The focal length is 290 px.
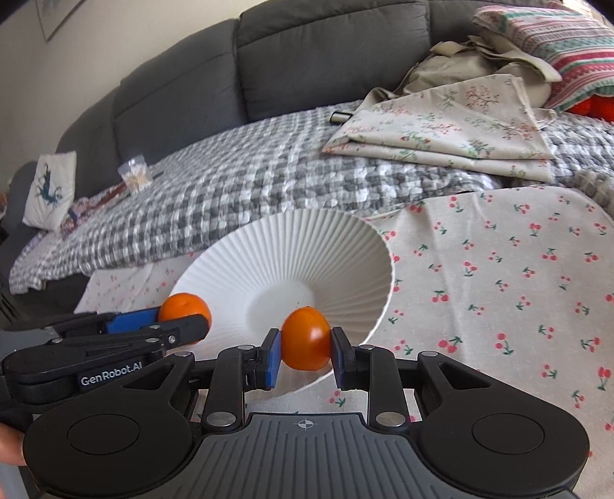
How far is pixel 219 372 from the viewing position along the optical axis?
0.249 feet

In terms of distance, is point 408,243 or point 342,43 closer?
point 408,243

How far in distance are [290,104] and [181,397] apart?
80.0 centimetres

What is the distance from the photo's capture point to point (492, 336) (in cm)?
17.5

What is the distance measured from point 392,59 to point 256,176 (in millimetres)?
517

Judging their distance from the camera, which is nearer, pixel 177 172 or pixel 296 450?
pixel 296 450

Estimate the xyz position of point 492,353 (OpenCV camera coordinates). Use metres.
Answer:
(0.131, 0.072, 0.164)

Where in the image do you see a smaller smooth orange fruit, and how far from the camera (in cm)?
[306,338], 13.0 cm

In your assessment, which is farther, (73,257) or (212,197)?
(73,257)

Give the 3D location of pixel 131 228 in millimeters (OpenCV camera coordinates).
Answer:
(-306, -41, 440)

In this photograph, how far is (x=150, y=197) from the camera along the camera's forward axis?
47.5 centimetres

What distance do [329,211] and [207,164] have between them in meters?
0.349

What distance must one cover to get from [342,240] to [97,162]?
119.8 cm

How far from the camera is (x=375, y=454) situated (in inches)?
1.72

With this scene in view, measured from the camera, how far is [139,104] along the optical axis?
855mm

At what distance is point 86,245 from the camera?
48.6 cm

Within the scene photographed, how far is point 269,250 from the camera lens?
30.8 centimetres

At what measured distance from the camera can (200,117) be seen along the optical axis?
0.810m
